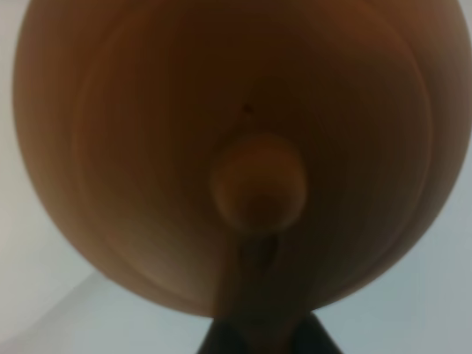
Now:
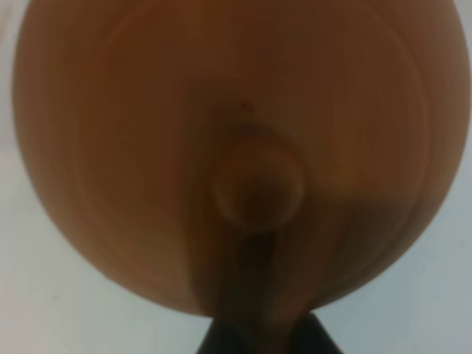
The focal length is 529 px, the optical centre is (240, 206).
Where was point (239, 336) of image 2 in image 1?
on the gripper
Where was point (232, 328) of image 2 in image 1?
on the gripper
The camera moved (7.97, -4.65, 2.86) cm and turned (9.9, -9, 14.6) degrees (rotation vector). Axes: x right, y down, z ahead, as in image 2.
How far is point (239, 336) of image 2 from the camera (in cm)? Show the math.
Same point in image 1: it moves with the camera, so can't triangulate
Estimated depth ≈ 10.9 cm
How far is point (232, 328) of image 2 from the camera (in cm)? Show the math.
Same point in image 1: it moves with the camera, so can't triangulate
Estimated depth ≈ 10.9 cm
